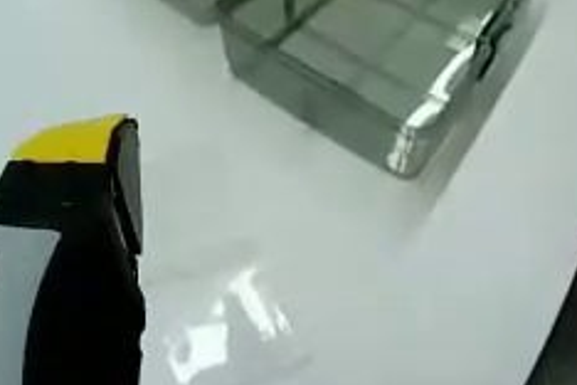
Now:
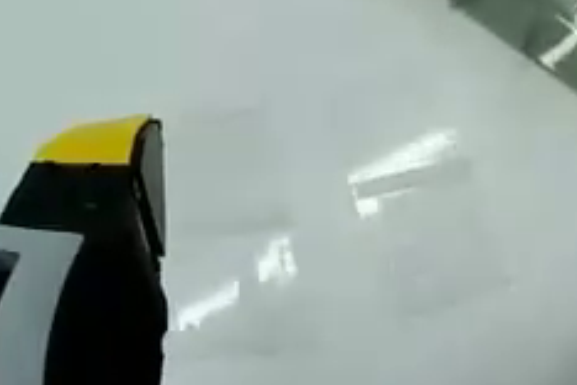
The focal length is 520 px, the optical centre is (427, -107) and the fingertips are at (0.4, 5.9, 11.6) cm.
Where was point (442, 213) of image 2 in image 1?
[224, 301]
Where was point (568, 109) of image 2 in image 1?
[360, 181]
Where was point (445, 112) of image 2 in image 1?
[227, 194]
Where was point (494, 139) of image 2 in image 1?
[276, 220]
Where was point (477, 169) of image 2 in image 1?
[259, 254]
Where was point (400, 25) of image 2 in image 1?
[184, 104]
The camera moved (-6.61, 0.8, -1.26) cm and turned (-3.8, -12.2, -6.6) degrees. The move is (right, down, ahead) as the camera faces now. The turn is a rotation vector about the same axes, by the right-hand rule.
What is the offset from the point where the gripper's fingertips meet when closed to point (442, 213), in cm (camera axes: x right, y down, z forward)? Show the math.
In image 1: (224, 301)
Lens distortion: too large to triangulate
Estimated depth ≈ 17.8 cm
Right of the camera ≈ 0.6 cm
Down from the camera ≈ 12.7 cm
Offset = (right, down, depth) − fingertips = (0.6, 12.7, 17.8) − (0.4, 5.9, 11.6) = (0.2, 6.8, 6.2) cm
Between the fingers? no
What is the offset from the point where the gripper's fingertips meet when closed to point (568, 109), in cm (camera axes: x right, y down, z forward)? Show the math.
In image 1: (360, 181)
Lens distortion: too large to triangulate
Estimated depth ≈ 22.5 cm
Right of the camera ≈ 6.7 cm
Down from the camera ≈ 10.3 cm
Offset = (right, down, depth) − fingertips = (6.7, 10.3, 22.5) − (0.4, 5.9, 11.6) = (6.3, 4.4, 10.9) cm
Between the fingers? no
